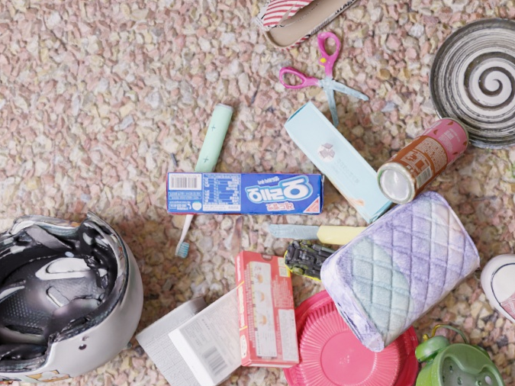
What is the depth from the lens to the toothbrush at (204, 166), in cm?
97.8
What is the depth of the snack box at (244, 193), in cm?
94.2
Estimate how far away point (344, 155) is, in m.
0.915
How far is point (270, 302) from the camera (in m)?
0.911
